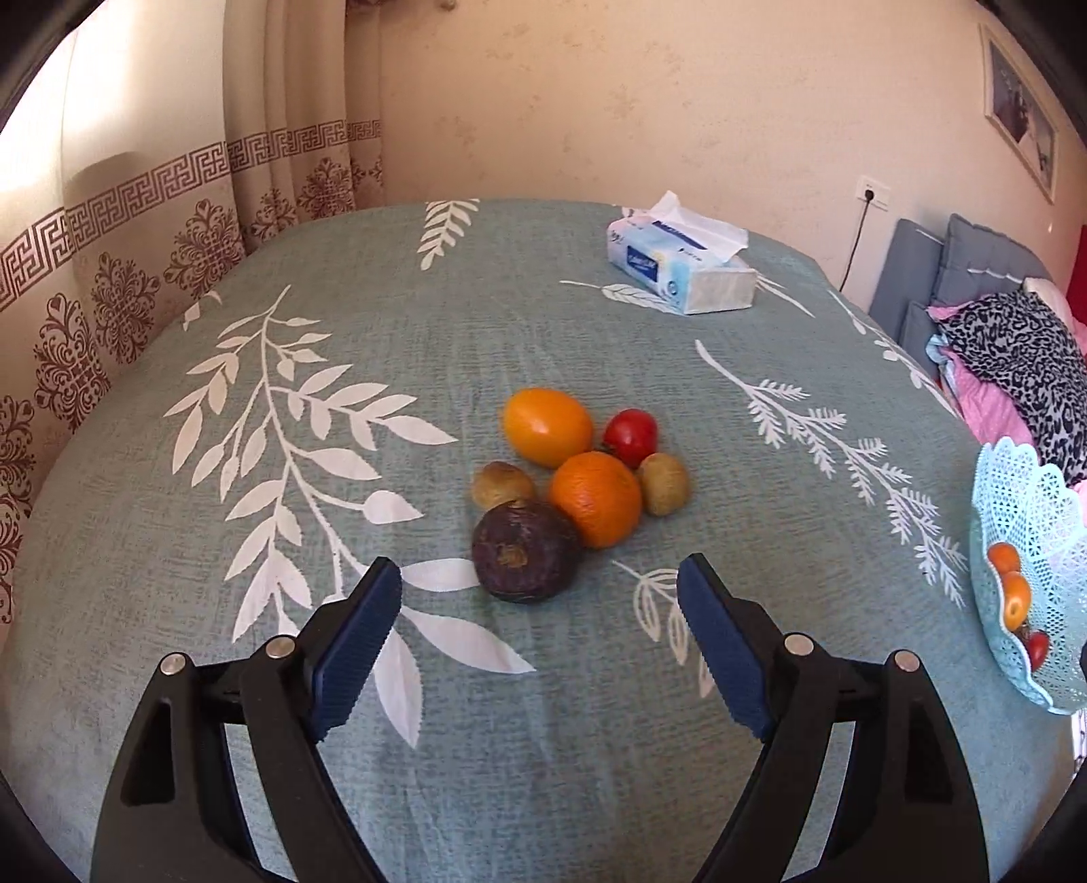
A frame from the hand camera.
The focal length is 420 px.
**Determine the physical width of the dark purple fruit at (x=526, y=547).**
approximately 4.1 cm

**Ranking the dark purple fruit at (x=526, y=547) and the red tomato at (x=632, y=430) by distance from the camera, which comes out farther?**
the red tomato

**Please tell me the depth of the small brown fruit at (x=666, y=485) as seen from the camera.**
approximately 18.0 cm

